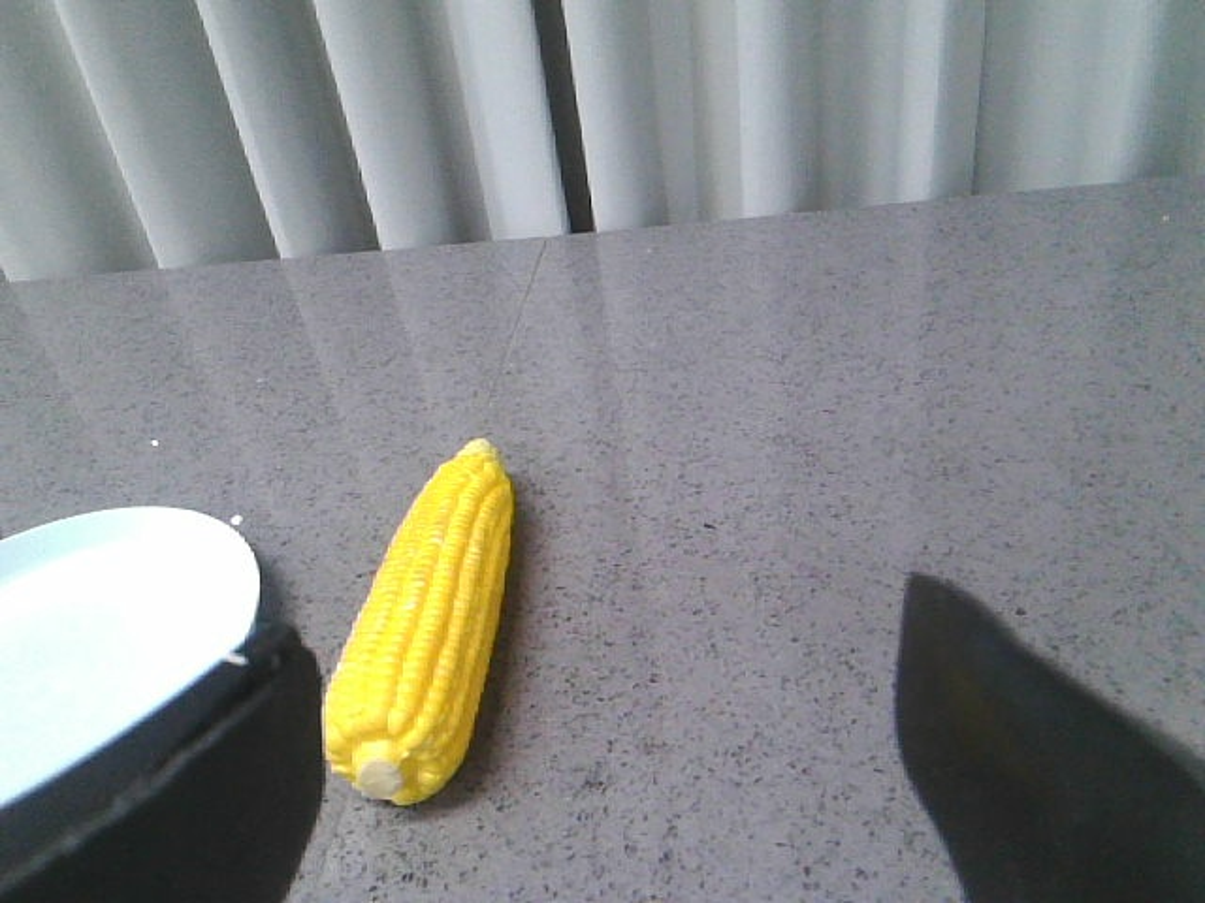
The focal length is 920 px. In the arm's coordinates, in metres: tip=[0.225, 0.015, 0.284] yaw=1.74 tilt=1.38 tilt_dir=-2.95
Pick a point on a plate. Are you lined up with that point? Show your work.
Plate: at (123, 601)
Where the gripper would land if lowered vertically: below the picture
Gap right in the picture: about -0.242 m
Gap up in the picture: about 0.228 m
Picture right, in the arm's axes = (cos(yaw), sin(yaw)) = (cos(1.74), sin(1.74)) = (-0.168, 0.986)
Picture up, in the arm's axes = (-sin(yaw), cos(yaw)) = (-0.986, -0.168)
Move = gap right * picture right + gap up * picture up = -0.242 * (-0.168, 0.986) + 0.228 * (-0.986, -0.168) = (-0.184, -0.277) m
New position = tip + move = (0.225, 0.015) + (-0.184, -0.277) = (0.041, -0.262) m
Distance to move = sqrt((-0.184)^2 + (-0.277)^2) = 0.333 m
Lined up (within 0.02 m)? 0.333 >= 0.02, so no
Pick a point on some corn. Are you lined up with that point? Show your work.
Corn: at (403, 695)
Where the gripper would land if lowered vertically: below the picture
Gap right in the picture: about -0.086 m
Gap up in the picture: about 0.121 m
Picture right, in the arm's axes = (cos(yaw), sin(yaw)) = (cos(1.74), sin(1.74)) = (-0.168, 0.986)
Picture up, in the arm's axes = (-sin(yaw), cos(yaw)) = (-0.986, -0.168)
Move = gap right * picture right + gap up * picture up = -0.086 * (-0.168, 0.986) + 0.121 * (-0.986, -0.168) = (-0.105, -0.105) m
New position = tip + move = (0.225, 0.015) + (-0.105, -0.105) = (0.120, -0.090) m
Distance to move = sqrt((-0.105)^2 + (-0.105)^2) = 0.148 m
Lined up (within 0.02 m)? 0.148 >= 0.02, so no
